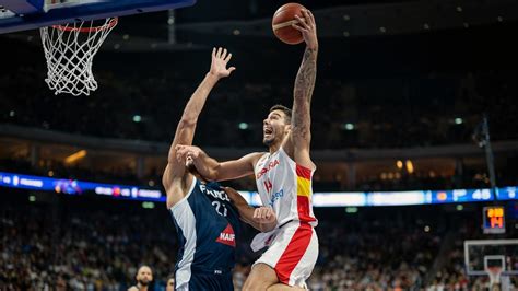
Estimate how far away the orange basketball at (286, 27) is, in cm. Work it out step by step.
Endpoints: (290, 2), (290, 44)
Real size ≈ 32.4 cm
Size in the image = 44 − 2 = 42 px
Focal length ≈ 700 px
Depth = focal length × real size / size in the image = 700 × 32.4 / 42 = 540.0 cm
